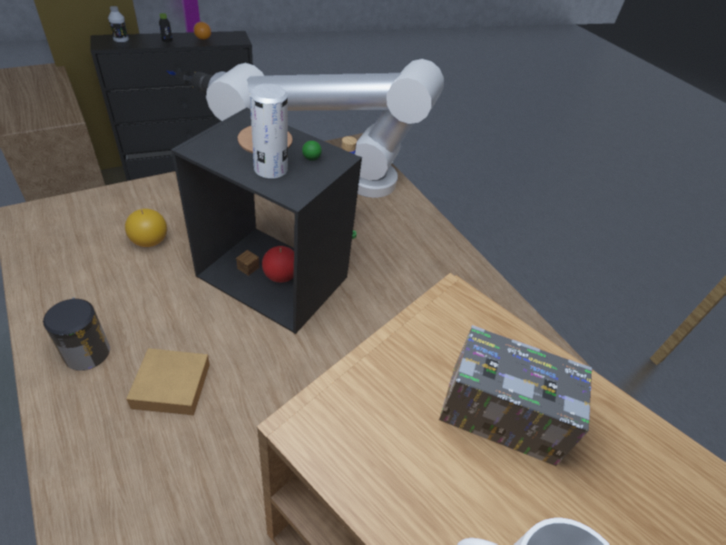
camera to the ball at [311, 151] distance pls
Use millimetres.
The camera is 810 millimetres from the ball at [311, 151].

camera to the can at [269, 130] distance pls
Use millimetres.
The camera is 721 millimetres from the can at [269, 130].

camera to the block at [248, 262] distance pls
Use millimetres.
The camera is 1018 millimetres from the block at [248, 262].

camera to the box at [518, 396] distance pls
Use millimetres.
The camera is 445 millimetres from the box at [518, 396].

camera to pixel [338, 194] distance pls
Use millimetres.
The camera is 841 millimetres from pixel [338, 194].

